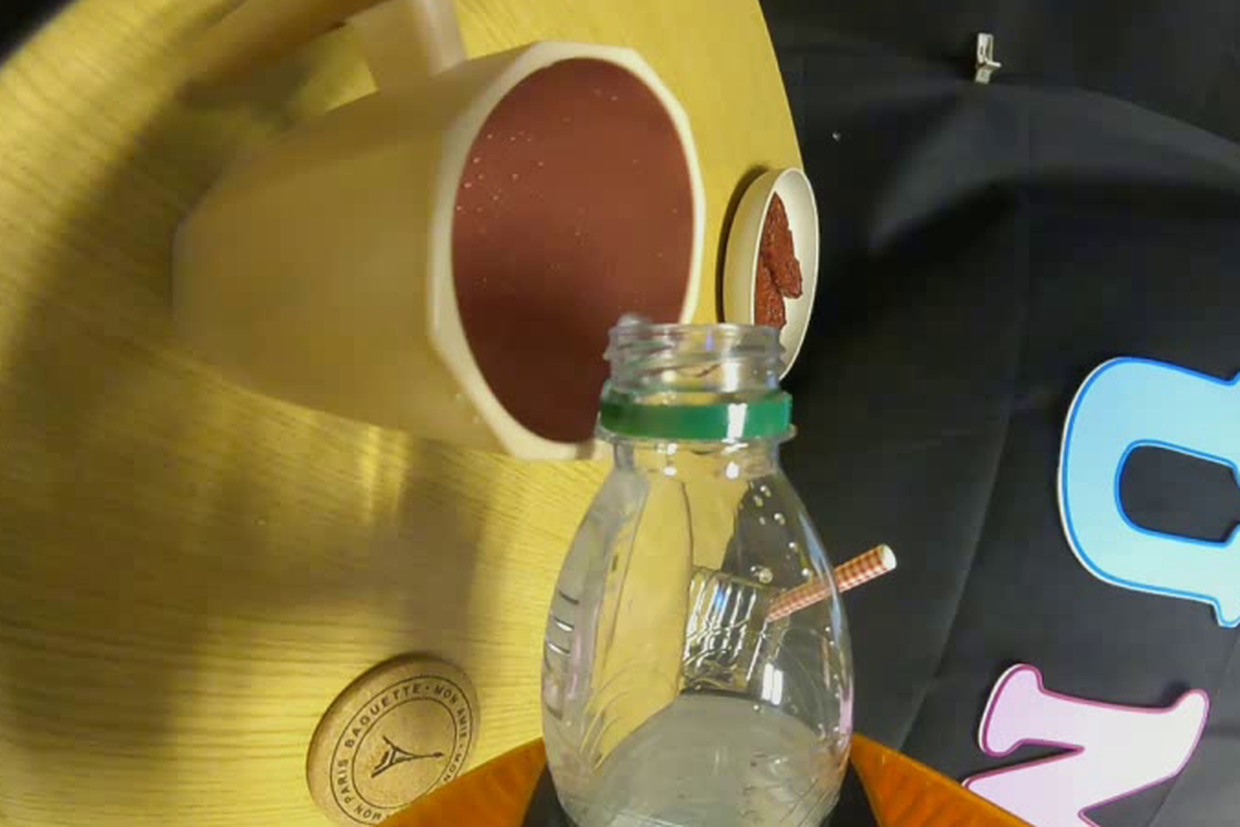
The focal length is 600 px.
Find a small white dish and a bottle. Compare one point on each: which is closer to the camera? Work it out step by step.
Small white dish: at (786, 186), depth ≈ 50.7 cm
Bottle: at (696, 690), depth ≈ 9.2 cm
Compare the depths: 9.2 < 50.7
Answer: bottle
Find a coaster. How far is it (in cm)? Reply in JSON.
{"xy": [393, 736], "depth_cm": 24.2}
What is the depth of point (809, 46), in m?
0.70
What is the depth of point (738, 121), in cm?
45.9
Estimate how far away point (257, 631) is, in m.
0.17
